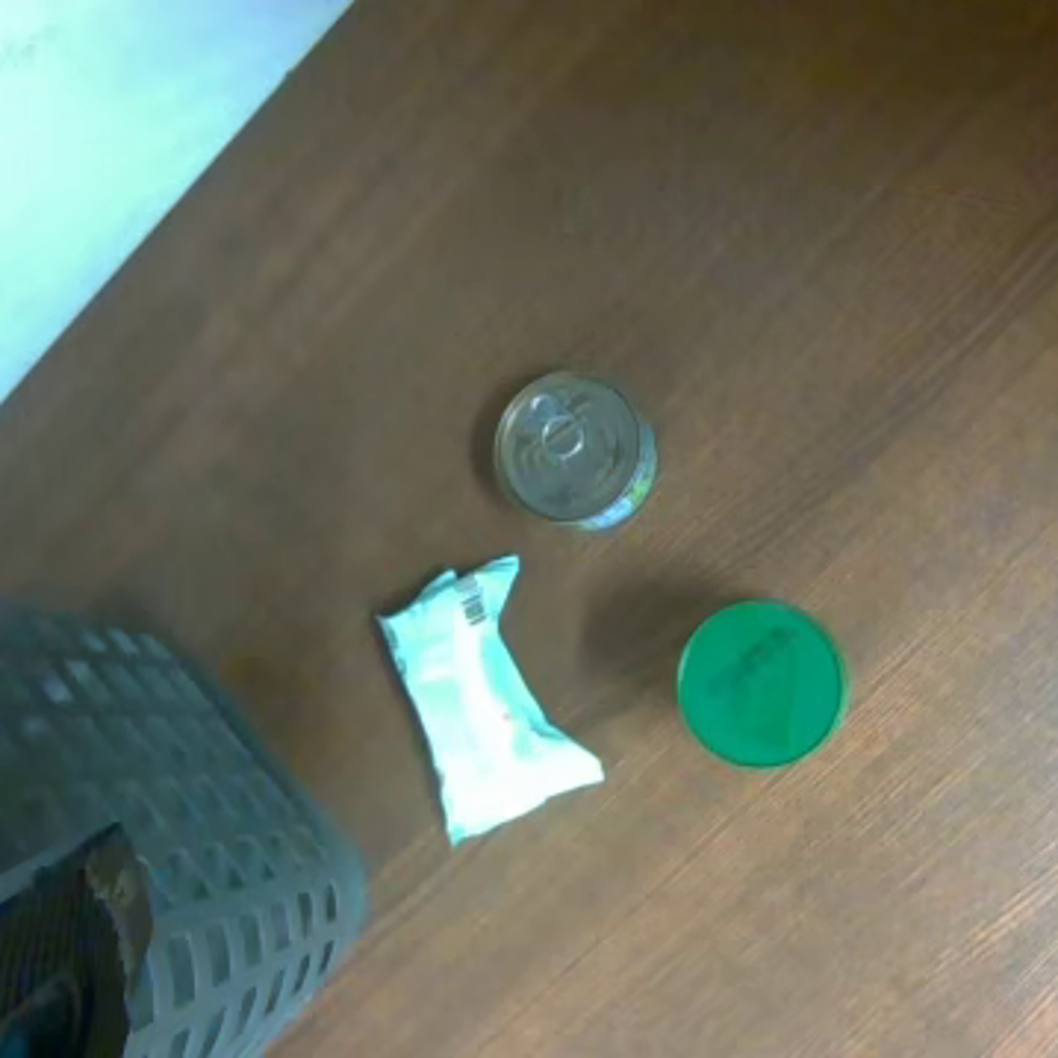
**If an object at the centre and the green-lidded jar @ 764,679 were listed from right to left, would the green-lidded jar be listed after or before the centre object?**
before

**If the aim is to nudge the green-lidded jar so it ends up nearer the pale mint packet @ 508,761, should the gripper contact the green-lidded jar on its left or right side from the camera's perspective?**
right

